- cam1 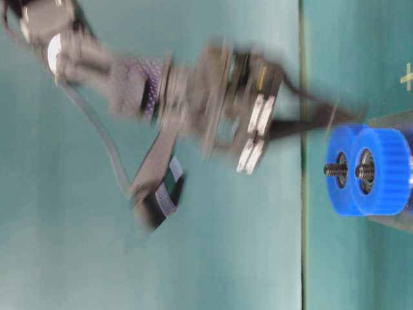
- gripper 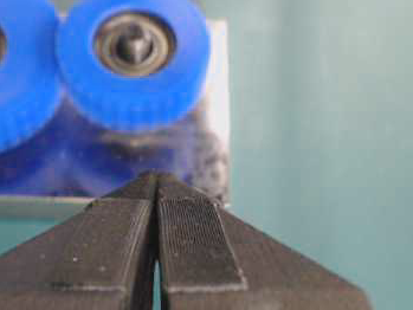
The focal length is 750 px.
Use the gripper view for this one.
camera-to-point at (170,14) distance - 308 mm
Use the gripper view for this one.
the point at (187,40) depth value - 303 mm
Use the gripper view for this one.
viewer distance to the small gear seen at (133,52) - 293 mm
